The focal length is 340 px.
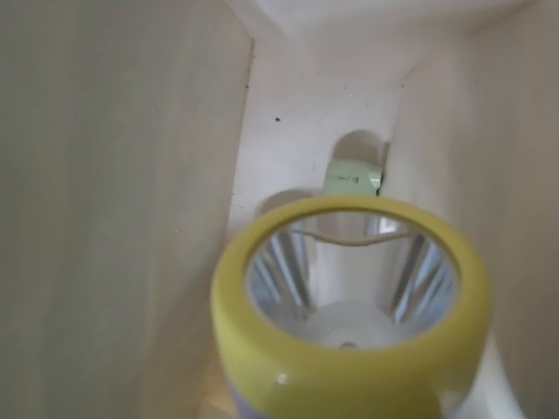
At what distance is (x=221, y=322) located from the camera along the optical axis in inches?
2.64

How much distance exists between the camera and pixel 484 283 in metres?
0.07

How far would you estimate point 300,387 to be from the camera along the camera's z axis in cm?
5.7

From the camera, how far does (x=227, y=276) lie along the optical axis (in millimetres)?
74

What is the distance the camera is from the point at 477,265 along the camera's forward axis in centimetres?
7.0
